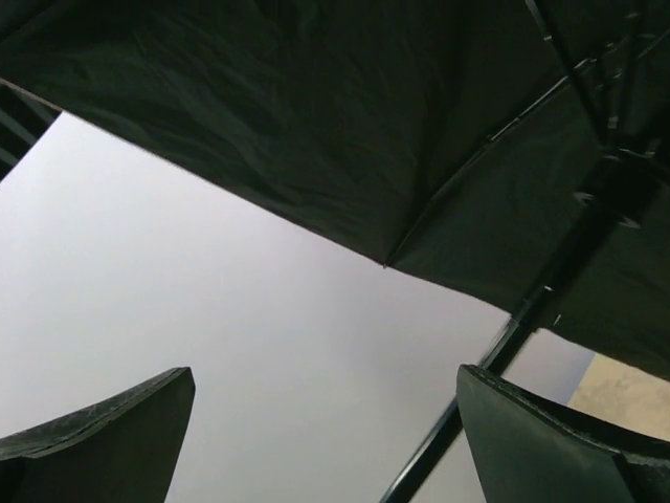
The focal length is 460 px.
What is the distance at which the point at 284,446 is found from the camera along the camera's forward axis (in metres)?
0.679

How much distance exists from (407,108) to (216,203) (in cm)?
45.7

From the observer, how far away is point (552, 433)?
84 millimetres

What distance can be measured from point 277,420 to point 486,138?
525 mm

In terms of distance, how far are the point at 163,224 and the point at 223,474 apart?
38.4 centimetres

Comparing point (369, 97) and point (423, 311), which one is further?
point (423, 311)

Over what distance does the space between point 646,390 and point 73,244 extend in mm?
844

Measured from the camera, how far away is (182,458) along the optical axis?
656 millimetres

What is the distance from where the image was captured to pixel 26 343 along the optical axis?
0.652m

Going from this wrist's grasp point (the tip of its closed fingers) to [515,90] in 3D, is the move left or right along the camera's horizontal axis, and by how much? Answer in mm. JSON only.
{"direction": "right", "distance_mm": 119}

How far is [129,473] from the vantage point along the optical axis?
96 millimetres

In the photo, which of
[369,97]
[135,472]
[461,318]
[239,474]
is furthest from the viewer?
[461,318]

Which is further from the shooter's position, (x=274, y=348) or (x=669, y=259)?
(x=274, y=348)

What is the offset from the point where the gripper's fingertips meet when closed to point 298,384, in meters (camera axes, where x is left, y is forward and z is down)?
(0.051, 0.544, 0.164)

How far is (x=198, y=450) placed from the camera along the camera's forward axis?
0.660 metres

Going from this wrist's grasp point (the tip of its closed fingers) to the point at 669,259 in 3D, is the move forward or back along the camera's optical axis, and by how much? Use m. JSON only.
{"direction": "forward", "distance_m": 0.168}

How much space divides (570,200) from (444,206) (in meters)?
0.113

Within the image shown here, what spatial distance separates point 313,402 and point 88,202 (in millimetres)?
459

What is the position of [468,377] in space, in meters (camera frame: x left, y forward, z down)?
(-0.039, 0.133, 0.037)

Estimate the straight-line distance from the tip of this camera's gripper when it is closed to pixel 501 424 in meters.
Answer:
0.059

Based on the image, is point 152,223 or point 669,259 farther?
point 152,223

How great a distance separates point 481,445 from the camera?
0.397ft

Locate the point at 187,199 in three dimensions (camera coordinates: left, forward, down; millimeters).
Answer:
(227, 697, -80)

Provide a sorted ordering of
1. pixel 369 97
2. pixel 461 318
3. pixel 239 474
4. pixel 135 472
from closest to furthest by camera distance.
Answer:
pixel 135 472, pixel 369 97, pixel 239 474, pixel 461 318

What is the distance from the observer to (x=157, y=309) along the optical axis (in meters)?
0.676

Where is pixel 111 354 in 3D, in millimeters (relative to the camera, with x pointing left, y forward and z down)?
(332, 663, 153)

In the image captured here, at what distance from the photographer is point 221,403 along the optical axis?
67.2 cm
